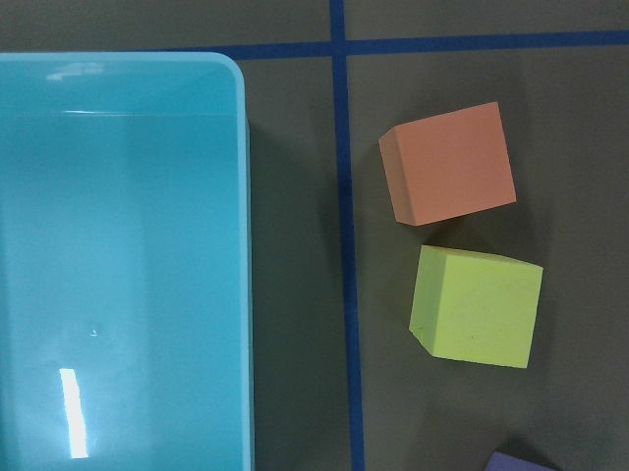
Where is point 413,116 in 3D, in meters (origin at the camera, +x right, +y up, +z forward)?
(0.070, 0.086, 0.325)

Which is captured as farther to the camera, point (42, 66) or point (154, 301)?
point (154, 301)

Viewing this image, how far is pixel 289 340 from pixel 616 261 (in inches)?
9.82

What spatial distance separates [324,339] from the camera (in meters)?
0.337

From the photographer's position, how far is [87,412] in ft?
1.090

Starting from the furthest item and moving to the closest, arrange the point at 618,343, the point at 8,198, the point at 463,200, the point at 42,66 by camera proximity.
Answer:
the point at 618,343 → the point at 8,198 → the point at 463,200 → the point at 42,66

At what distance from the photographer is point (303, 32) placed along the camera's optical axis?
12.50 inches

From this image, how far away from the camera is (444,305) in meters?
0.278

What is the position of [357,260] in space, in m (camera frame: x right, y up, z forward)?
(0.031, -0.017, 0.332)

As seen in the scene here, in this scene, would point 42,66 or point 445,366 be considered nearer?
point 42,66

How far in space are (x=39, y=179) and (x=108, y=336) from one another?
0.121m

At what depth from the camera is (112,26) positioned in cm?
31.4

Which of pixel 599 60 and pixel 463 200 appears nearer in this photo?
pixel 463 200

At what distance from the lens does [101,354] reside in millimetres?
329

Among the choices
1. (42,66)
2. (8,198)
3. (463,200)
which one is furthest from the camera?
(8,198)

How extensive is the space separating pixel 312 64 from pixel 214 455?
0.294m

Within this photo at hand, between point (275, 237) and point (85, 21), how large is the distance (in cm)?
19.9

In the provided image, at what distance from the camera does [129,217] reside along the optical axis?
1.059 feet

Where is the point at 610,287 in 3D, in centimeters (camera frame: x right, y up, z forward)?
(22.1, -3.7, 33.9)

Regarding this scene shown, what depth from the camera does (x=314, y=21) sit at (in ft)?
1.040

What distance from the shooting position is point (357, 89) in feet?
1.057

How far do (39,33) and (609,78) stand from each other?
0.403 metres

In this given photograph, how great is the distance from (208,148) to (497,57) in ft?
0.703
